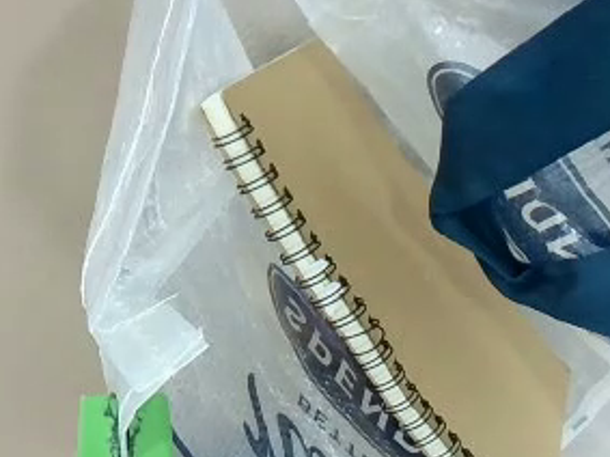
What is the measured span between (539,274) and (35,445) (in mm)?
230

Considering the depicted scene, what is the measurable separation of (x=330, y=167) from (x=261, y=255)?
3.6 cm

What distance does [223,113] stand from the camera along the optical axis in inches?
8.62

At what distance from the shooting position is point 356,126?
254 mm

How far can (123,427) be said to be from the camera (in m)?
0.13

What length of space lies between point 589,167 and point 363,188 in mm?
72

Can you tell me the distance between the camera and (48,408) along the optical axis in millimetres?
333

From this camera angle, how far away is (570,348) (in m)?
0.29

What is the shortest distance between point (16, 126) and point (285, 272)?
16.5 centimetres

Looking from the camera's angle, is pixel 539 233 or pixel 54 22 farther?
pixel 54 22

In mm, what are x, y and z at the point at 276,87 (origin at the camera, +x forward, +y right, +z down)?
(234, -8, -43)

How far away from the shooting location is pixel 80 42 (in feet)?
1.09

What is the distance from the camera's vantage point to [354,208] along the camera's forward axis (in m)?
0.24

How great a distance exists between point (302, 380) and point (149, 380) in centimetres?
9.7

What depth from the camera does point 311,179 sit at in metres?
0.23

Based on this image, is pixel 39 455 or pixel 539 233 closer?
pixel 539 233

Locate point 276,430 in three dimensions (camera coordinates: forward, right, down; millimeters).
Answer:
(214, -7, 56)

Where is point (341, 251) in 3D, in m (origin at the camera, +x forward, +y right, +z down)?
(0.234, 0.011, 0.007)

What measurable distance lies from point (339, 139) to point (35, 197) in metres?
0.15

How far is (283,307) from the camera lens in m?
0.23
